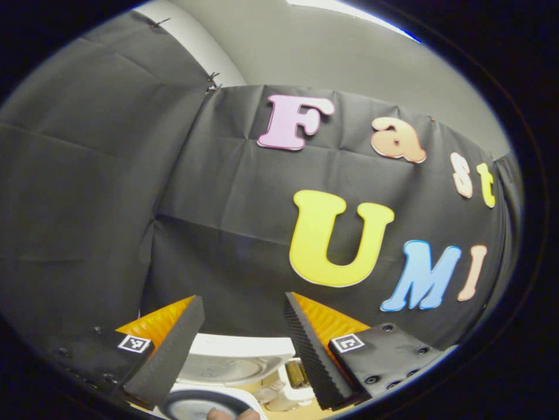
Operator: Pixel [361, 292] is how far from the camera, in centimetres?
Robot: 40.8
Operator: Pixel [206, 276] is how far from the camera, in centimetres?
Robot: 44.5
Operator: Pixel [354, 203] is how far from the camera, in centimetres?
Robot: 45.9
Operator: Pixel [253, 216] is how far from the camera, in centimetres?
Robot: 45.7
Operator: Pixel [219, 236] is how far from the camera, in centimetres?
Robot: 44.7
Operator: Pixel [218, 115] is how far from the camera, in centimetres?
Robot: 52.6
